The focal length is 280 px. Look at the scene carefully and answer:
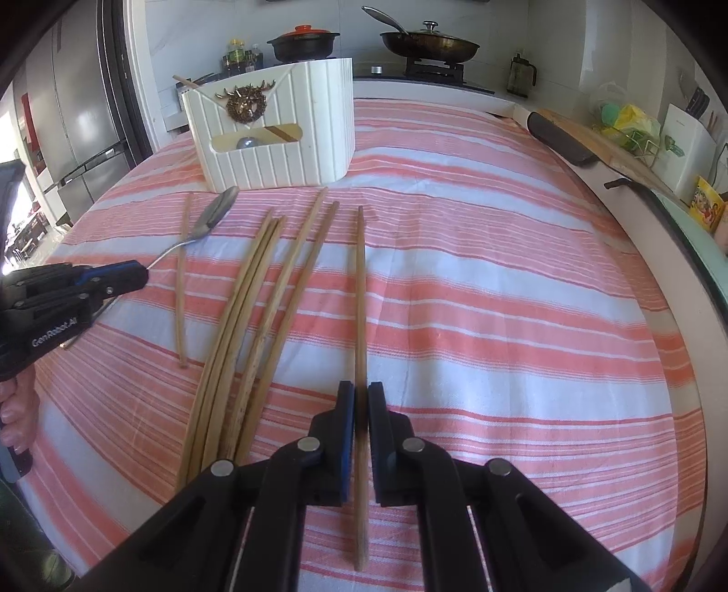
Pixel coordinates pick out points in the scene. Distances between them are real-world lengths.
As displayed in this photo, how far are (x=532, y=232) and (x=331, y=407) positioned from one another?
212 mm

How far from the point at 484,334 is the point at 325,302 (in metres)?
0.093

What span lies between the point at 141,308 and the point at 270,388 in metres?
0.131

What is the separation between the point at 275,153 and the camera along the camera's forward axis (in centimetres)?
22.0

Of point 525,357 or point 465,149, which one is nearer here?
point 525,357

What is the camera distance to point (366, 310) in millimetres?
157

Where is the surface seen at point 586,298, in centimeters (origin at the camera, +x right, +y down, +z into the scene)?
(16.9, -1.2, 15.7)

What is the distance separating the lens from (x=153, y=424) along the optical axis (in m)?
0.114

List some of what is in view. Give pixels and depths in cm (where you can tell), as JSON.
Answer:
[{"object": "fridge", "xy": [68, 104]}, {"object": "spoon", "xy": [214, 216], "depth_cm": 20.9}, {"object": "holder", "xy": [273, 131], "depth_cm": 20.1}, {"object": "cutting board", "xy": [587, 136]}, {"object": "single wooden chopstick", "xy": [360, 291], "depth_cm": 16.2}]

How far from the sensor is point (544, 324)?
0.480 ft

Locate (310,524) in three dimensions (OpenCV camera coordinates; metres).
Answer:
(-0.020, 0.087, 0.091)

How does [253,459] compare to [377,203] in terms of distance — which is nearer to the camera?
[253,459]

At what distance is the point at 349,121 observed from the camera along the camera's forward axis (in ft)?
0.783

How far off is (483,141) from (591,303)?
0.319 meters

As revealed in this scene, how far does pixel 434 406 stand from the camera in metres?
0.122

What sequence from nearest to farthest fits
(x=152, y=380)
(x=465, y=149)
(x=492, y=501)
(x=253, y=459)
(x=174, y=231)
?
(x=492, y=501), (x=253, y=459), (x=152, y=380), (x=174, y=231), (x=465, y=149)

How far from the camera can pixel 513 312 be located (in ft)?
0.501

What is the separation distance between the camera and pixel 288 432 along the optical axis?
11.7 centimetres
